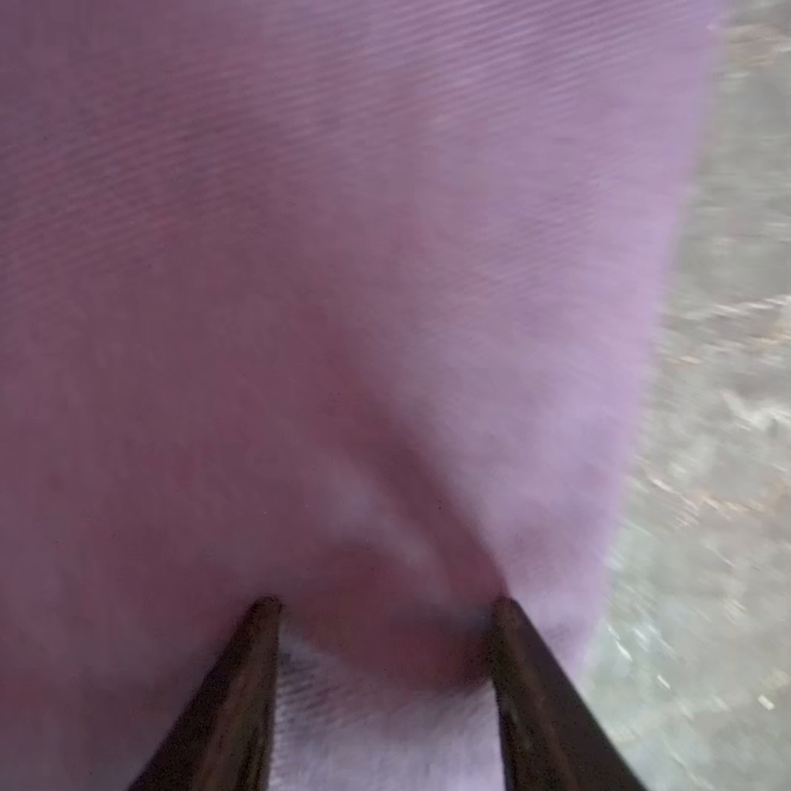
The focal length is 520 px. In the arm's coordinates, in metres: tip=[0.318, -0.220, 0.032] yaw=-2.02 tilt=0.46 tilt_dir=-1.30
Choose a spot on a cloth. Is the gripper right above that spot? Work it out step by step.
Cloth: at (165, 193)
Going straight down, the gripper lands at: (355, 568)
Gap right in the picture ≈ -0.033 m
Gap up in the picture ≈ 0.072 m
Picture right, in the arm's axes = (cos(yaw), sin(yaw)) = (cos(-2.02), sin(-2.02)) = (-0.434, -0.901)
Picture up, in the arm's axes = (-sin(yaw), cos(yaw)) = (0.901, -0.434)
Move = gap right × picture right + gap up × picture up = -0.033 × (-0.434, -0.901) + 0.072 × (0.901, -0.434) = (0.079, -0.002) m
Goal = tip + move = (0.318, -0.220) + (0.079, -0.002) = (0.397, -0.222) m
Length of the move = √(0.079² + (-0.002)²) = 0.079 m
Lined up (within 0.02 m)? 0.079 ≥ 0.02, so no
